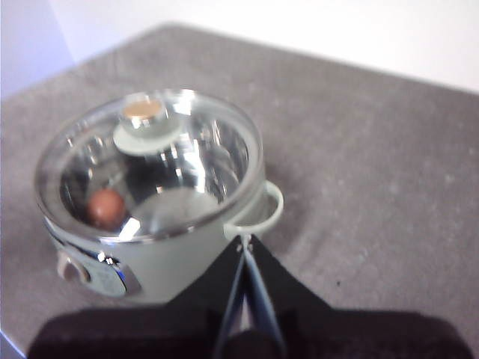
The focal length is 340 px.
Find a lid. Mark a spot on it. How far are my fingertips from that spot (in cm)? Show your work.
Where the fingertips would meet: pixel (245, 243), depth: about 13.4 cm
Lid: pixel (150, 164), depth: about 46.0 cm
Ahead = object depth - fingertip depth = 46.0 - 13.4 = 32.6 cm
Right of the fingertips: about -12.9 cm
Down from the fingertips: about -4.4 cm
Total distance = sqrt(ahead^2 + right^2 + down^2) = sqrt(32.6^2 + (-12.9)^2 + (-4.4)^2) = 35.3 cm
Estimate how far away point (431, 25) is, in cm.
64.4
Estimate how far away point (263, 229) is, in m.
0.31
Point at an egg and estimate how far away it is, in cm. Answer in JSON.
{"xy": [105, 207], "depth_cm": 38.5}
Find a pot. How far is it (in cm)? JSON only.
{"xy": [152, 181], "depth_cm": 47.6}
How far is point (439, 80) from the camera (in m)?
0.69
